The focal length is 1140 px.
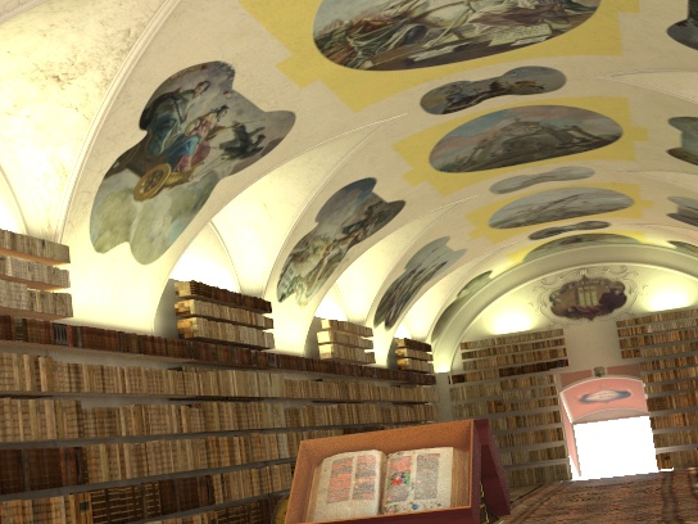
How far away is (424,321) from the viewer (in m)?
37.0

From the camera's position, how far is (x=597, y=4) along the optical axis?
1538 cm

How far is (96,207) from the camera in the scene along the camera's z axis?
593 inches

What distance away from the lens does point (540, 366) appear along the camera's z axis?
3709 centimetres

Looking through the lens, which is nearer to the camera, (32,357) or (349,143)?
(32,357)

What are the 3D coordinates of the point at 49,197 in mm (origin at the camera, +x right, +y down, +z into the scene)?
(-3843, -832, 14435)

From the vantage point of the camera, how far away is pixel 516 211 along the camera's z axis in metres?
30.2

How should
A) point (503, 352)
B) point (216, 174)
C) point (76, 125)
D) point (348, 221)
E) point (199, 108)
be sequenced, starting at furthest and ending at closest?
point (503, 352) > point (348, 221) > point (216, 174) > point (199, 108) > point (76, 125)

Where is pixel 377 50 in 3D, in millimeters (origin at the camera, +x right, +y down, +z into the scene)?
(407, -3020, 16375)

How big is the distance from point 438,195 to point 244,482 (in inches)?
366

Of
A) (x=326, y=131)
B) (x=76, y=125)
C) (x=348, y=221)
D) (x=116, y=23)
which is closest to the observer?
(x=116, y=23)

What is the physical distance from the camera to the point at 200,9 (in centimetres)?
1318

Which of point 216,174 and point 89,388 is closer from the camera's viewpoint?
point 89,388

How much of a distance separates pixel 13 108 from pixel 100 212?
81.9 inches

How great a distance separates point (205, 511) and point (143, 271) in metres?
3.89

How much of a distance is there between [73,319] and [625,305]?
2559 centimetres

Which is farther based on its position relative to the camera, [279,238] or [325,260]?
[325,260]

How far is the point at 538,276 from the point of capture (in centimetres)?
3826

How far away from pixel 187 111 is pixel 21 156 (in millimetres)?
2327

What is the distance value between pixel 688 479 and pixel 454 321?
38.0ft

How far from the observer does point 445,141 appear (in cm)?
2191

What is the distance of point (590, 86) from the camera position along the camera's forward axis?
63.6 feet

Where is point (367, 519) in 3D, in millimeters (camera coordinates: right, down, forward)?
(118, 1653, 7298)
